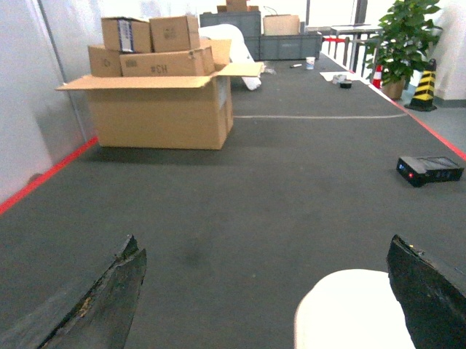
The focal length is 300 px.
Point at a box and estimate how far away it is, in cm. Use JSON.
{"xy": [127, 34], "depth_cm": 92.8}
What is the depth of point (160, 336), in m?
0.442
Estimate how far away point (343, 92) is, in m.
1.680
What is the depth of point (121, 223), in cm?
69.2
